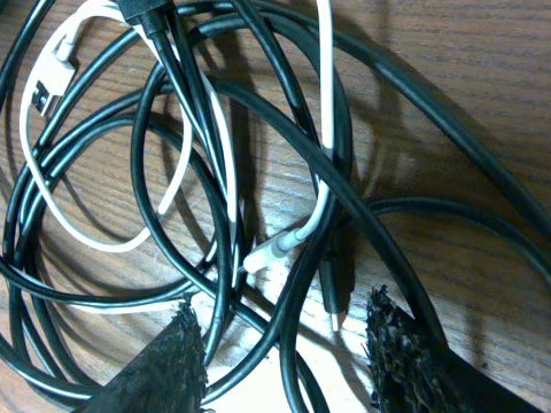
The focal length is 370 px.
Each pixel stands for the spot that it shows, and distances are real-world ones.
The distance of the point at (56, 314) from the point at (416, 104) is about 17.7 cm.
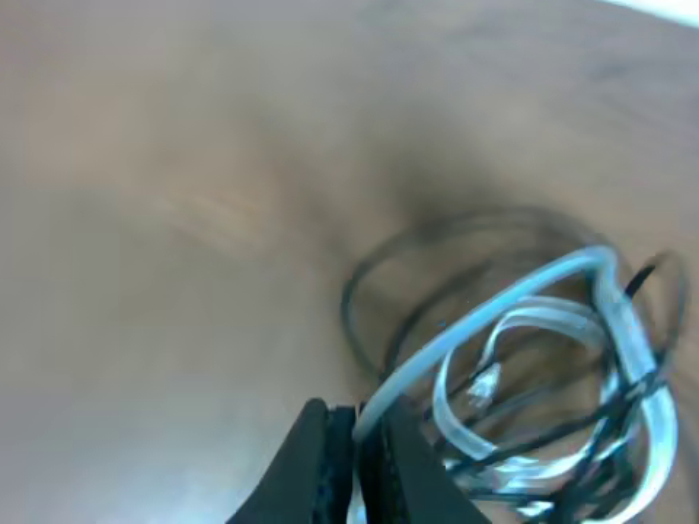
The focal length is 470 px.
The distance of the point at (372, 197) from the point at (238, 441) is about 18.1 cm.
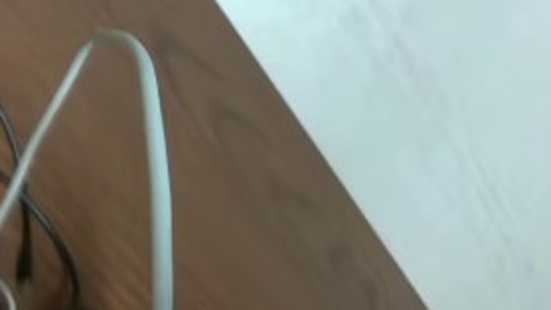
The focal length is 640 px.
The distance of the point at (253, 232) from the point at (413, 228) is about 26.5 cm.
